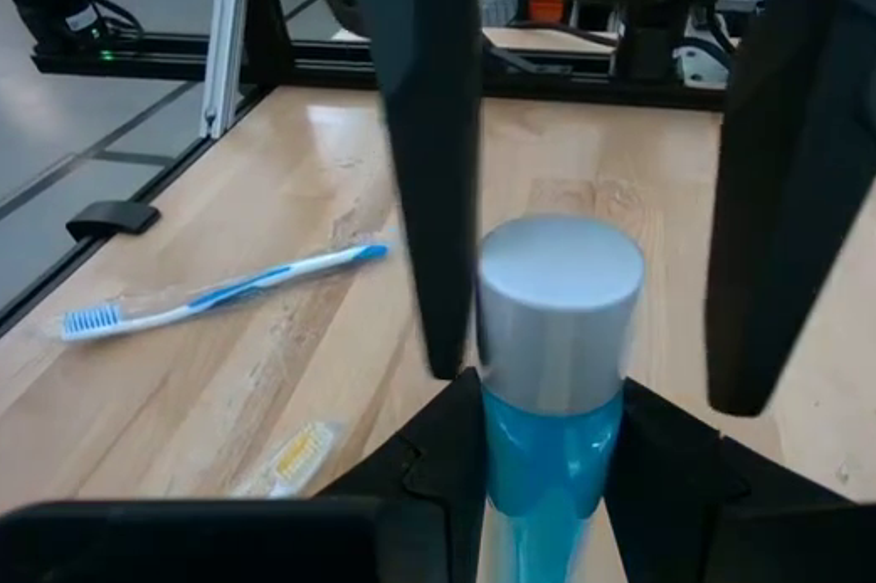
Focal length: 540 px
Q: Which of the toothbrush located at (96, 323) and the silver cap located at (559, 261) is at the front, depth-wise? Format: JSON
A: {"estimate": "silver cap"}
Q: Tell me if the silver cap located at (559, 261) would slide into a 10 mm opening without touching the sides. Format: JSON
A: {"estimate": false}
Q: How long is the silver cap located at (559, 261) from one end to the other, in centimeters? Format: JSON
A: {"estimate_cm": 2.9}
